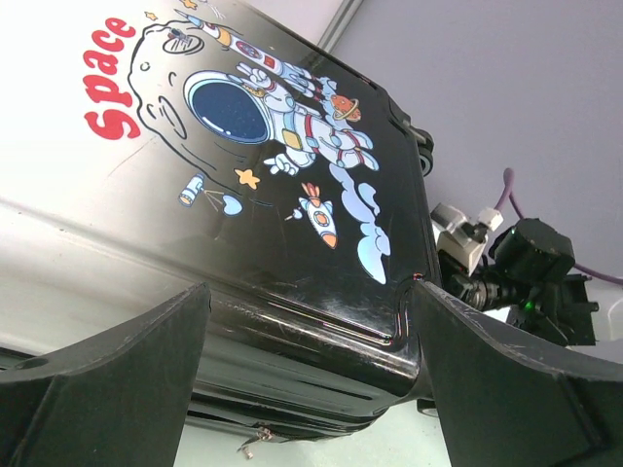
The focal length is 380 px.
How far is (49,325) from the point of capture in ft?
0.645

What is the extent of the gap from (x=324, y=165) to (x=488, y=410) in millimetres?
259

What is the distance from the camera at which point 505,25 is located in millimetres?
669

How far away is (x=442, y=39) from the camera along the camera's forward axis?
28.80 inches

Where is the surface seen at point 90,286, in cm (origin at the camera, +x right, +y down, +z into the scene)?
(-11.5, 2.2, 18.5)

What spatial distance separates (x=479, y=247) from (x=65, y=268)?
35.8 cm

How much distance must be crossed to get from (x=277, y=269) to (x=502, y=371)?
0.172 metres

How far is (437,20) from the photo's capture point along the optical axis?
2.368ft

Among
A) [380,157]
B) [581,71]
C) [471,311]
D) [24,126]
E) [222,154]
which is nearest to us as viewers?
[471,311]

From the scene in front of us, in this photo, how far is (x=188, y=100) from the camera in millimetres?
279

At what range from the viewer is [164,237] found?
20.8cm

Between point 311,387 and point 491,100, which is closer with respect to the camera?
point 311,387

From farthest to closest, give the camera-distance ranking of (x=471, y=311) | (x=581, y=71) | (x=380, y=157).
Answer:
(x=581, y=71), (x=380, y=157), (x=471, y=311)

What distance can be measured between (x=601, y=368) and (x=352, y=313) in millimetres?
189

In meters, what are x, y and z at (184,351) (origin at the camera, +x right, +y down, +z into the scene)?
(-0.043, 0.035, 0.118)

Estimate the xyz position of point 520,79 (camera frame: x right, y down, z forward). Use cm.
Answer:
(36.6, -30.1, 69.3)

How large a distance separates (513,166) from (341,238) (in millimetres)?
627

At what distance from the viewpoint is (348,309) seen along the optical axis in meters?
0.248

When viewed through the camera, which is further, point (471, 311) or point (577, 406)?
point (471, 311)

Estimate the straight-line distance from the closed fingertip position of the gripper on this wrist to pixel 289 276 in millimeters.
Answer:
91

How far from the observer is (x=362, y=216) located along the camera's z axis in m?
0.309

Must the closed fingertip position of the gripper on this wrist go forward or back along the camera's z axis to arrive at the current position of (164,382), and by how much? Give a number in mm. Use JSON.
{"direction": "back", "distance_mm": 47}

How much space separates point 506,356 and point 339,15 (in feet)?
2.874

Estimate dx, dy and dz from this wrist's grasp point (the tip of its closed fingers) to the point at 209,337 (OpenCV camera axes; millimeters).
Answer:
(-61, 36, 61)

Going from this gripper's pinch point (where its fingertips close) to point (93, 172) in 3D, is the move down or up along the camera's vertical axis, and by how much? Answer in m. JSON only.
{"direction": "up", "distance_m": 0.056}

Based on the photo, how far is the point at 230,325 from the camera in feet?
0.685

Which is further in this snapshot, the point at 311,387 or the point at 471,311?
the point at 311,387
